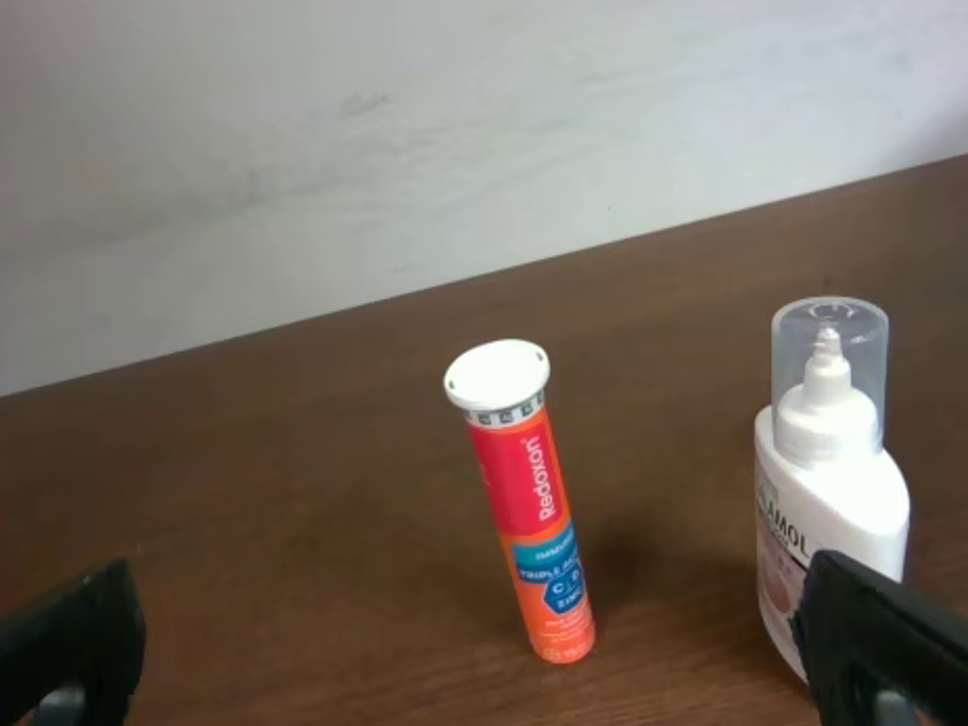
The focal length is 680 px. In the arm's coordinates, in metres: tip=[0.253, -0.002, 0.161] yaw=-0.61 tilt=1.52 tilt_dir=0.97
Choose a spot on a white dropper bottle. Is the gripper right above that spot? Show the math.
White dropper bottle: at (833, 494)
Spot straight below the gripper: below the picture
Offset right in the picture ≈ 0.090 m
Offset up in the picture ≈ 0.087 m
Picture right, in the arm's axes = (cos(yaw), sin(yaw)) = (cos(-0.61), sin(-0.61)) = (0.820, -0.573)
Picture up, in the arm's axes = (-sin(yaw), cos(yaw)) = (0.573, 0.820)
Move = offset right × picture right + offset up × picture up = 0.090 × (0.820, -0.573) + 0.087 × (0.573, 0.820) = (0.124, 0.020) m
Goal = tip + move = (0.253, -0.002) + (0.124, 0.020) = (0.377, 0.018) m
Distance to move = √(0.124² + 0.020²) = 0.126 m
Lined up (within 0.02 m)? 0.126 ≥ 0.02, so no
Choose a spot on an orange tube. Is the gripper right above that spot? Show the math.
Orange tube: at (523, 505)
Spot straight below the gripper: below the picture
Offset right in the picture ≈ -0.003 m
Offset up in the picture ≈ 0.110 m
Picture right, in the arm's axes = (cos(yaw), sin(yaw)) = (cos(-0.61), sin(-0.61)) = (0.820, -0.573)
Picture up, in the arm's axes = (-sin(yaw), cos(yaw)) = (0.573, 0.820)
Move = offset right × picture right + offset up × picture up = -0.003 × (0.820, -0.573) + 0.110 × (0.573, 0.820) = (0.061, 0.092) m
Goal = tip + move = (0.253, -0.002) + (0.061, 0.092) = (0.314, 0.090) m
Distance to move = √(0.061² + 0.092²) = 0.110 m
Lined up (within 0.02 m)? 0.110 ≥ 0.02, so no
